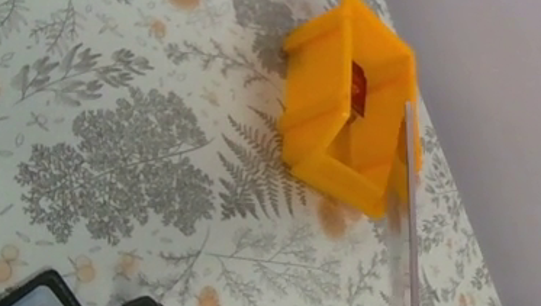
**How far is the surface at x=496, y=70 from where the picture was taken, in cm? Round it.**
Roughly 82 centimetres from the viewpoint.

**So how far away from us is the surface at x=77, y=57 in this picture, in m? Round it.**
Roughly 0.44 metres.

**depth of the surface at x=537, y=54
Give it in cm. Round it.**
About 79 centimetres from the camera.

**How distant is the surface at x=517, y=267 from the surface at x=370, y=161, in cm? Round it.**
Best guess: 39 centimetres.

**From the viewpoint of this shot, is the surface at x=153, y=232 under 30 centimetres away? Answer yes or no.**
no

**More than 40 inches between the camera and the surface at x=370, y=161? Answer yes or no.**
no

